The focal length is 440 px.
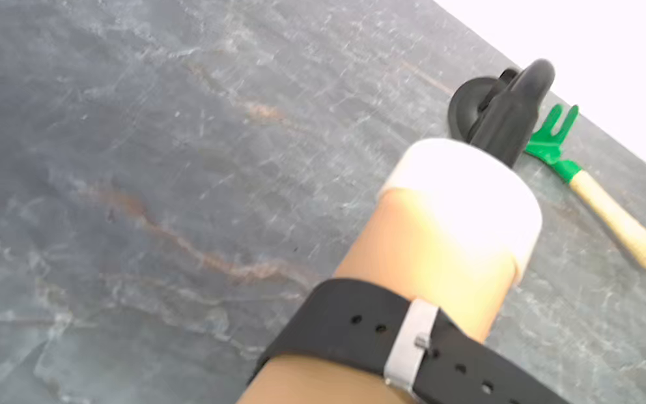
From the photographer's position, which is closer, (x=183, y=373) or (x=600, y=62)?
(x=183, y=373)

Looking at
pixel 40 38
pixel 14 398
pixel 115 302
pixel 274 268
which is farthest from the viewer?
pixel 40 38

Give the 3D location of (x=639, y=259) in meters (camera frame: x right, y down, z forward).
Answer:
(0.236, 0.041, 0.281)

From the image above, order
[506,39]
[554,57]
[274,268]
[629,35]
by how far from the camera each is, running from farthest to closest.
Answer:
[506,39] → [554,57] → [629,35] → [274,268]

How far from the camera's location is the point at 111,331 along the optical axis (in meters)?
0.18

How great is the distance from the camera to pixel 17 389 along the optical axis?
0.16 metres

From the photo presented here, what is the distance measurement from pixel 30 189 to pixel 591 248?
0.32m

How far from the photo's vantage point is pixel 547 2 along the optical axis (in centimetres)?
46.3

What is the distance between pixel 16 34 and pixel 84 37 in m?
0.03

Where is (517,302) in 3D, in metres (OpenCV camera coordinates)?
(0.111, 0.054, 0.233)

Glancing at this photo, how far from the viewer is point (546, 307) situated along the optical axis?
235 mm

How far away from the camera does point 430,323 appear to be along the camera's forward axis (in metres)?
0.09

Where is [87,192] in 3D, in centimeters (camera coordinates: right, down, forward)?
(-9.5, -0.4, 21.8)

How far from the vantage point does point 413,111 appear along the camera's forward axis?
34.5cm

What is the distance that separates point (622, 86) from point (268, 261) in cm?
44.4

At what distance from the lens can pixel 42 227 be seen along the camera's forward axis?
0.20 m

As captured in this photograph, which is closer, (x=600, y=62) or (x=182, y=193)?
(x=182, y=193)

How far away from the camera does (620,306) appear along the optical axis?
9.93 inches

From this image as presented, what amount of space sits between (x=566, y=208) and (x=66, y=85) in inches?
12.84

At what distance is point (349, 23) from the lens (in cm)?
41.9

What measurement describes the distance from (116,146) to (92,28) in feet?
0.32

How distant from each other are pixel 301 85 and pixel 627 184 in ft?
1.05

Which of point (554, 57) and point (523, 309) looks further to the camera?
point (554, 57)
